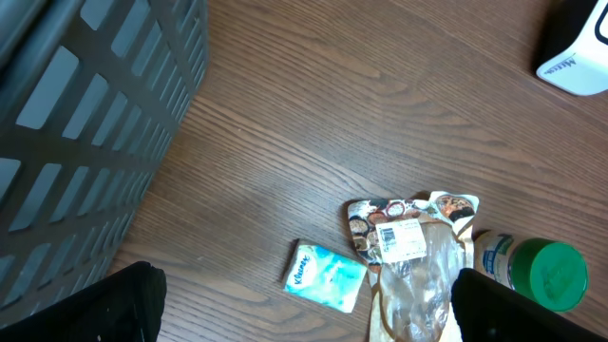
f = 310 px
Would a hand coming straight in from the right edge of the frame pass the glossy teal tissue pack at (324, 275)'s horizontal position before reaching the green-lidded jar at (537, 265)'s?
=> no
After mirroring the image left-to-right, would the glossy teal tissue pack at (324, 275) sit to the right or left of the green-lidded jar at (537, 265)?
=> right
Someone directly in front of the camera, looking back at it, wants to face the grey slatted basket at (104, 58). Should they turn right or left?
=> right
